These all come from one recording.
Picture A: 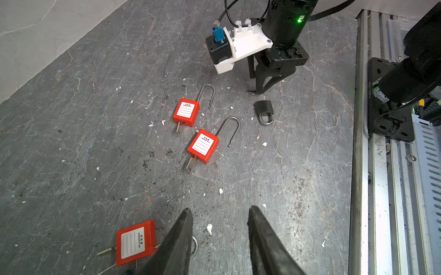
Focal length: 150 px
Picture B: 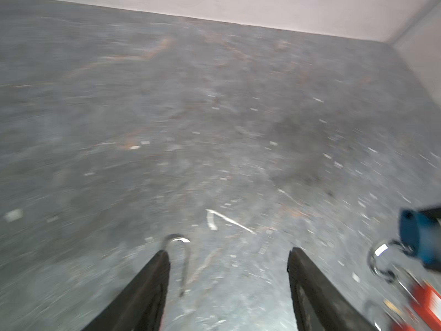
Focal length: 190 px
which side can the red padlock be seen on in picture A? left
